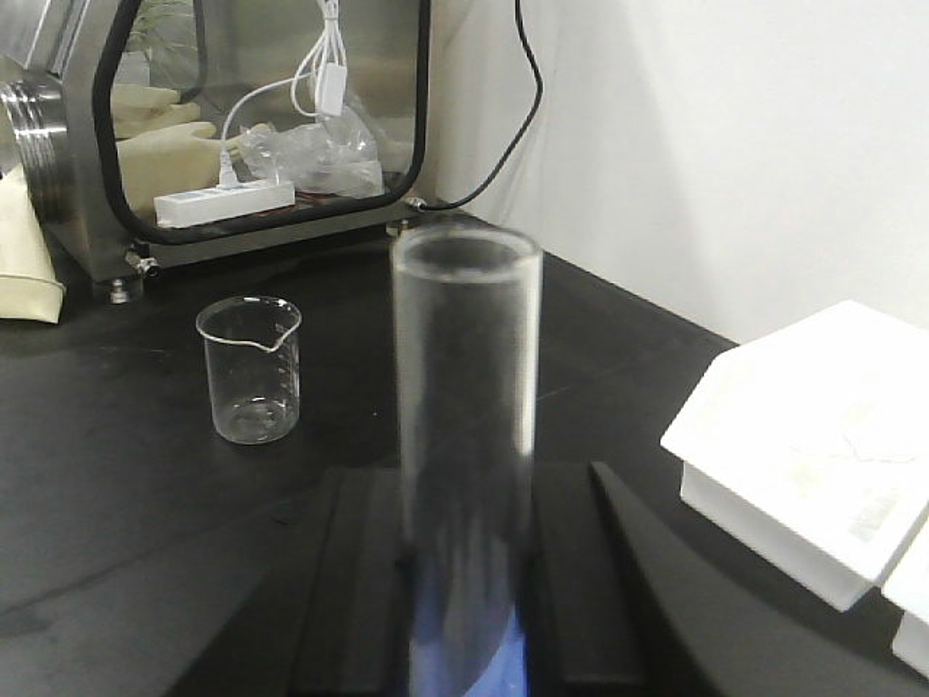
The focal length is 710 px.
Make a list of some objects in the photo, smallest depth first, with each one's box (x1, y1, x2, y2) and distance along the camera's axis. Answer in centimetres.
- glass beaker: [392, 225, 541, 697]; 8.7 cm
- glass beaker: [196, 296, 302, 444]; 55.2 cm
- white plastic box: [662, 302, 929, 610]; 57.9 cm
- metal glove box: [0, 0, 430, 285]; 69.4 cm
- beige glove: [0, 166, 65, 324]; 73.1 cm
- beige glove: [110, 84, 200, 139]; 78.0 cm
- white power strip: [154, 180, 295, 228]; 78.8 cm
- beige glove: [118, 122, 222, 216]; 80.0 cm
- clear plastic bag: [240, 106, 385, 199]; 91.6 cm

